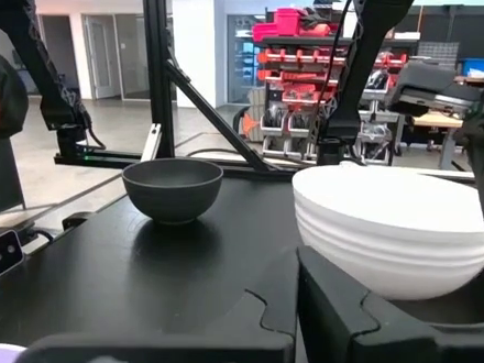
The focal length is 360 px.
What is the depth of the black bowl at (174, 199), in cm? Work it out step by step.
Real span ≈ 12.4 cm
Opposite edges: (127, 191), (218, 191)
Span in pixels = 218 - 127 = 91 px
Distance = focal length × real span / span in pixels = 360 × 12.4 / 91 = 49.1 cm
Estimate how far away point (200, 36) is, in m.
4.738
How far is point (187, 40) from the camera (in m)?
4.776
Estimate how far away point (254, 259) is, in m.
0.441
